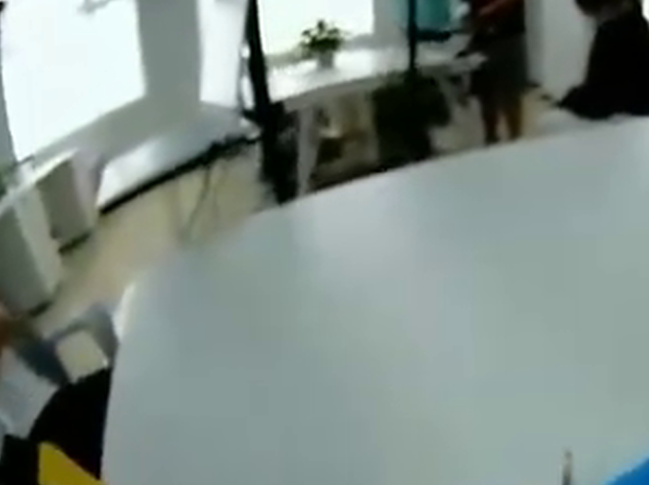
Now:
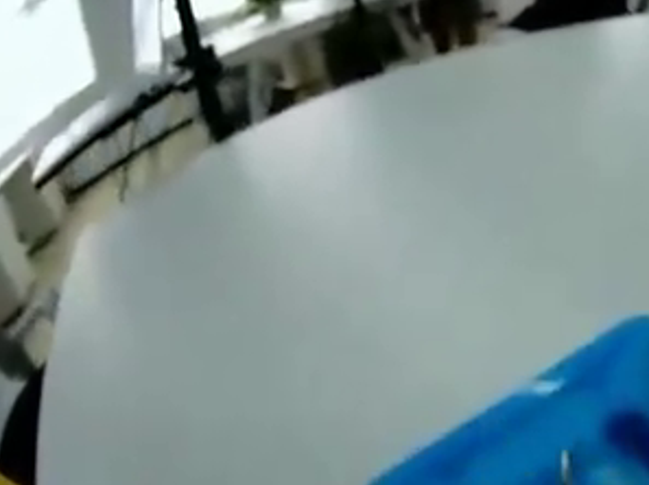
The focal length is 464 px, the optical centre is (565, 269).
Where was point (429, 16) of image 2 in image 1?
[477, 85]
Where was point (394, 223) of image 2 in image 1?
[468, 320]
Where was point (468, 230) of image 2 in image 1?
[536, 335]
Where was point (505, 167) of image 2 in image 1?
[567, 274]
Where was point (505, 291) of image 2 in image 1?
[571, 395]
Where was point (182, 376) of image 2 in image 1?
[264, 436]
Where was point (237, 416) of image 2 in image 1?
[325, 480]
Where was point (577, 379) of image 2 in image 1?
[641, 479]
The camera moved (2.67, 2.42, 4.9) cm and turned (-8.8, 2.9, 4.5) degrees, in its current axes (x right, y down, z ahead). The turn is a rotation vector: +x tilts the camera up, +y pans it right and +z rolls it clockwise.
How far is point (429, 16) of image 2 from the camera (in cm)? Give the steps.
Same point in image 1: (477, 85)
Lens distortion: too large to triangulate
Depth ≈ 206.7 cm
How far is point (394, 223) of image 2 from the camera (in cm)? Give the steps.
Same point in image 1: (468, 320)
Lens distortion: too large to triangulate
Depth ≈ 31.2 cm
